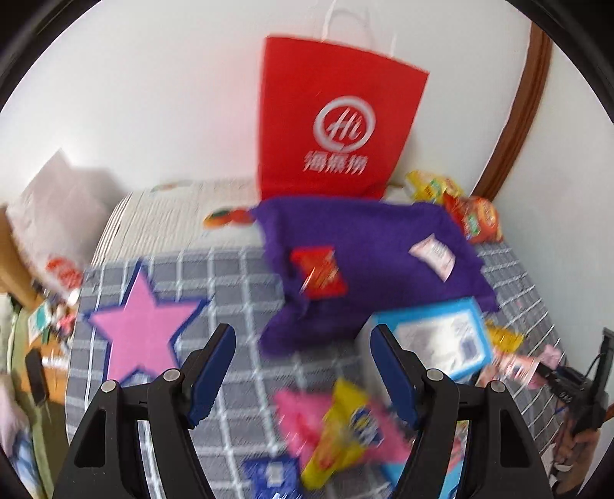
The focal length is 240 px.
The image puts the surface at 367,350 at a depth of 22 cm.
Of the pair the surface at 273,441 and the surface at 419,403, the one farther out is the surface at 273,441.
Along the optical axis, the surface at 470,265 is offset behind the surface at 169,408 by 28 cm.
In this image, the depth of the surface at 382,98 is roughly 25 cm.
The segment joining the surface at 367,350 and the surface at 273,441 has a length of 13 cm.
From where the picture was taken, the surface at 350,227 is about 36 cm away.
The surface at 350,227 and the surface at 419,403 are 32 cm apart.
